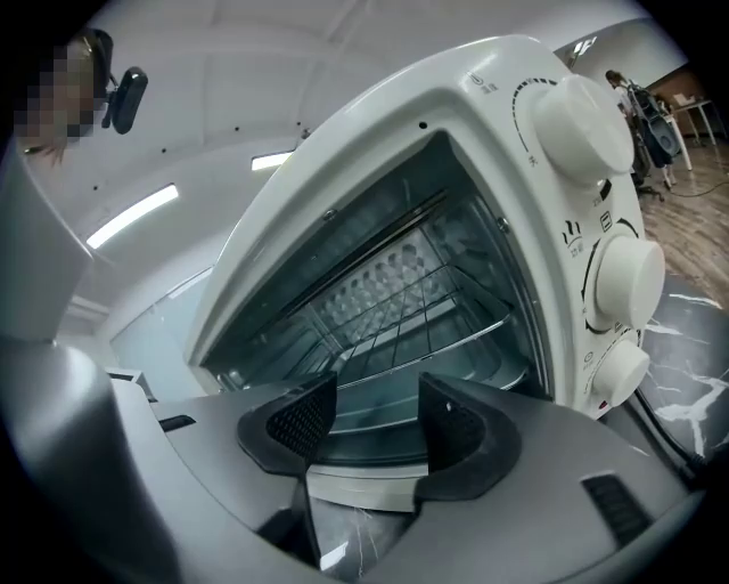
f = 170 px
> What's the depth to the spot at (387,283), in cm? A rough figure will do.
32
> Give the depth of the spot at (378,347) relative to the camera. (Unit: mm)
341
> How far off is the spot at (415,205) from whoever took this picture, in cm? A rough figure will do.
11
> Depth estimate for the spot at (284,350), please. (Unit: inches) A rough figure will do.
11
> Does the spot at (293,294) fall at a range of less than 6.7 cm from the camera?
No.
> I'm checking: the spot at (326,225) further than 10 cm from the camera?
No.
